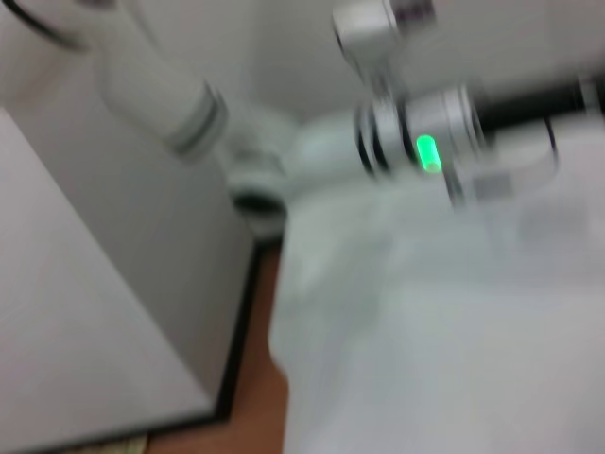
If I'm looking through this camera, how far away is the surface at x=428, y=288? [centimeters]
46.5

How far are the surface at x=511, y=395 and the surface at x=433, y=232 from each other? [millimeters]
199

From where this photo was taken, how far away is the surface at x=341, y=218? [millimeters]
607

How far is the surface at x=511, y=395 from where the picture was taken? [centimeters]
35.4

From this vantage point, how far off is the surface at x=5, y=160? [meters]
0.955

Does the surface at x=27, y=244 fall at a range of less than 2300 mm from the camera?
yes

